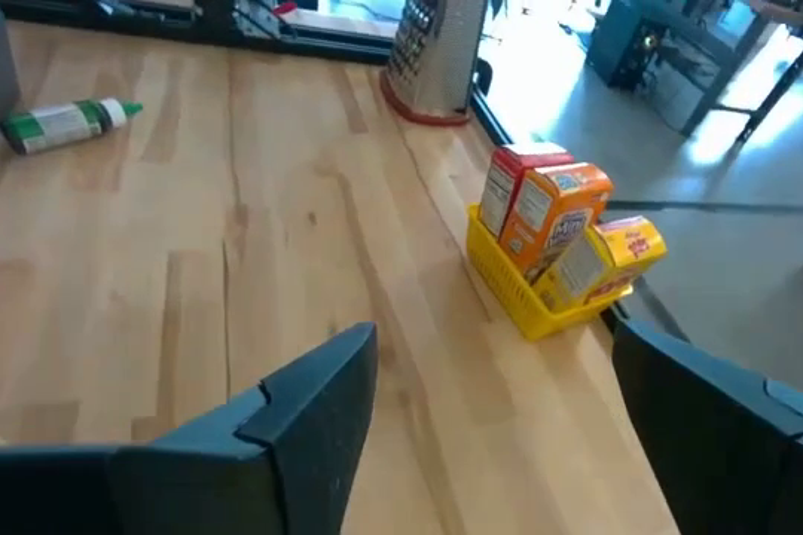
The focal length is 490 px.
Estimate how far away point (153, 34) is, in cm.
65.4
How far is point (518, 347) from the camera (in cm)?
45.3
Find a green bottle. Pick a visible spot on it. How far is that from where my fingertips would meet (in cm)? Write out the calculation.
Where the fingertips would meet: at (507, 345), depth ≈ 10.9 cm
Green bottle: at (70, 122), depth ≈ 45.9 cm
Forward = object depth - fingertip depth = 45.9 - 10.9 = 35.0 cm
Right of the fingertips ≈ -38.3 cm
Down from the fingertips ≈ -15.3 cm
Distance = sqrt(forward^2 + right^2 + down^2) = sqrt(35.0^2 + (-38.3)^2 + (-15.3)^2) = 54.1 cm
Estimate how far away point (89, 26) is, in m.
0.626
